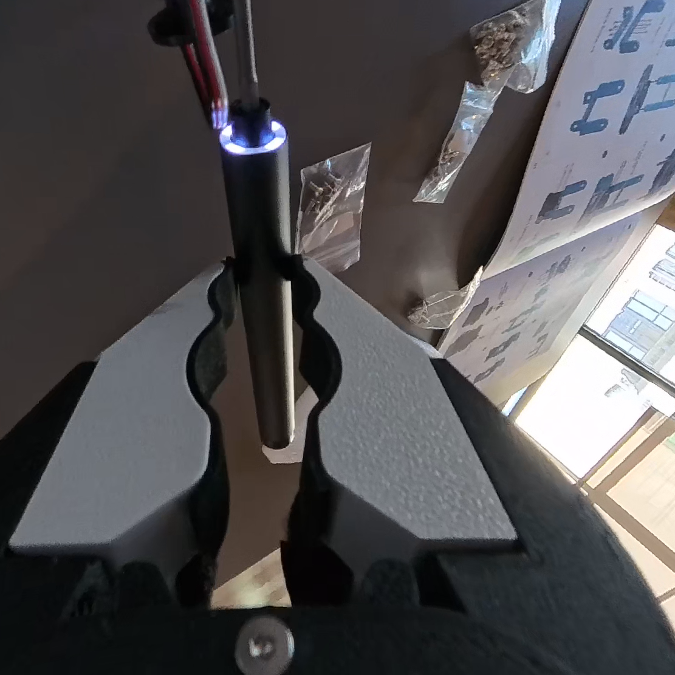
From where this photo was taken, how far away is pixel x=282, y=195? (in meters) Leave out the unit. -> 0.121
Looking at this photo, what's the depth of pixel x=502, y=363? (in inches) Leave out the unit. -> 23.0
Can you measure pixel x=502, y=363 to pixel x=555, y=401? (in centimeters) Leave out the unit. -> 418.9
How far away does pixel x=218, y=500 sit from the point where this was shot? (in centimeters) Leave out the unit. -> 7.8
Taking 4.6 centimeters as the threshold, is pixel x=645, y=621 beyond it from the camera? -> yes
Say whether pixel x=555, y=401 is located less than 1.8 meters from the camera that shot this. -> no
